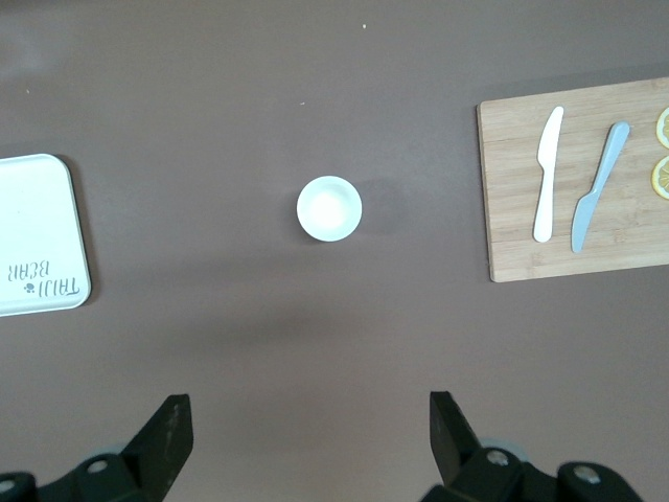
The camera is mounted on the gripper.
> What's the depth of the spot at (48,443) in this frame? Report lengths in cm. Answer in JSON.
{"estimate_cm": 61.5}
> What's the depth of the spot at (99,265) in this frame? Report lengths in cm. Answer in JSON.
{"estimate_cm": 57.9}
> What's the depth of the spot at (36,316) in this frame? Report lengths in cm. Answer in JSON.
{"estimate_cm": 59.3}
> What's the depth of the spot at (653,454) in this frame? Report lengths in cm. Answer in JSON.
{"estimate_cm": 57.0}
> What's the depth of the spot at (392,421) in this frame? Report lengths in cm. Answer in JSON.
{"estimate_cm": 58.4}
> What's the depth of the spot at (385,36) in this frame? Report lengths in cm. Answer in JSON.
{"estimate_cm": 52.5}
